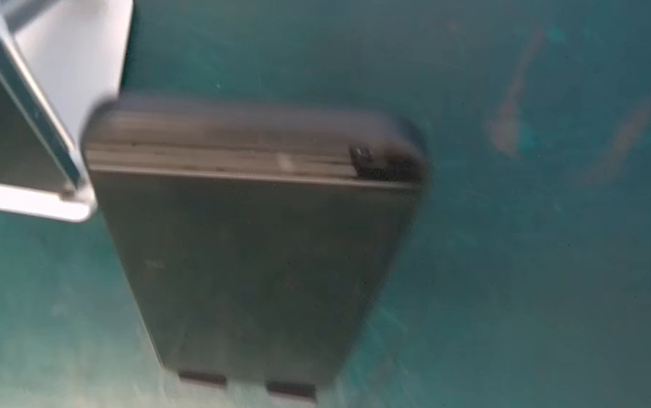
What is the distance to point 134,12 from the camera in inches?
8.93

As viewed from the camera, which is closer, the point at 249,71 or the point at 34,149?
the point at 34,149

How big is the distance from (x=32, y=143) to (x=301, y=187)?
114 millimetres

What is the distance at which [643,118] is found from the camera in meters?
0.25

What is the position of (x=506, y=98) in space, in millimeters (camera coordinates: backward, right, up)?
(-242, 76, 44)

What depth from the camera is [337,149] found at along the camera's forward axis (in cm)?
9.5

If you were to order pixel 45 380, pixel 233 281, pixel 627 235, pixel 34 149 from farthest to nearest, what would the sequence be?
pixel 627 235, pixel 45 380, pixel 34 149, pixel 233 281

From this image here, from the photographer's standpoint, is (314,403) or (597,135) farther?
(597,135)

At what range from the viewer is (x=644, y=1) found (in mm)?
256

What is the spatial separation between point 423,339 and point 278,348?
7.8cm

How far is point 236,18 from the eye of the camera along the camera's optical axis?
233 mm

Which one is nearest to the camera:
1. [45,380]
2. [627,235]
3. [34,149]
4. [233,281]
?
[233,281]

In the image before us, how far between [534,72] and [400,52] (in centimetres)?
5.8

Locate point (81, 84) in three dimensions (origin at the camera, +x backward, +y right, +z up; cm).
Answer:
(-21.2, -11.7, 5.4)

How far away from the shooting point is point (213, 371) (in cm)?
19.4

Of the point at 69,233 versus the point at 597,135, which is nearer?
the point at 69,233

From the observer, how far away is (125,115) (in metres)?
0.09

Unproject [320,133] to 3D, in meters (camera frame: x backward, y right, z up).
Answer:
(-0.093, -0.002, 0.012)

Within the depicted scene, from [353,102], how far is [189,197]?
14.6 centimetres

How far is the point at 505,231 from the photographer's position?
0.23 metres

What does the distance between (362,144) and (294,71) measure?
0.15m

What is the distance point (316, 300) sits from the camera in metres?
0.14

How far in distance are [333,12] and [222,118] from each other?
6.51 inches
